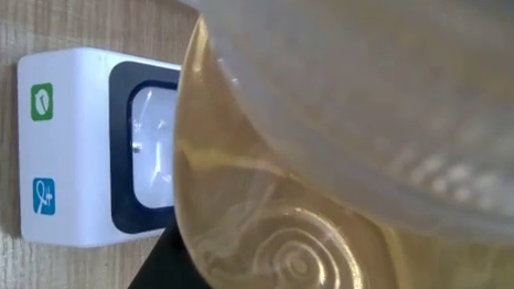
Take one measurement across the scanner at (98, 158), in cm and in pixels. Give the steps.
Real size: about 9.1 cm
Endpoints: (98, 49), (98, 246)
Apparent size = 246 - 49 = 197 px
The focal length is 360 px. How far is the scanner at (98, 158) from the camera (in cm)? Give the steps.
Distance from the camera = focal length * real size / apparent size = 360 * 9.1 / 197 = 16.6 cm
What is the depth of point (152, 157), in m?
0.188
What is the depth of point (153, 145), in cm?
18.8
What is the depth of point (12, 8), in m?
0.181
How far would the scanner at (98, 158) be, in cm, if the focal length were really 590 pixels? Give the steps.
Distance from the camera = focal length * real size / apparent size = 590 * 9.1 / 197 = 27.3 cm
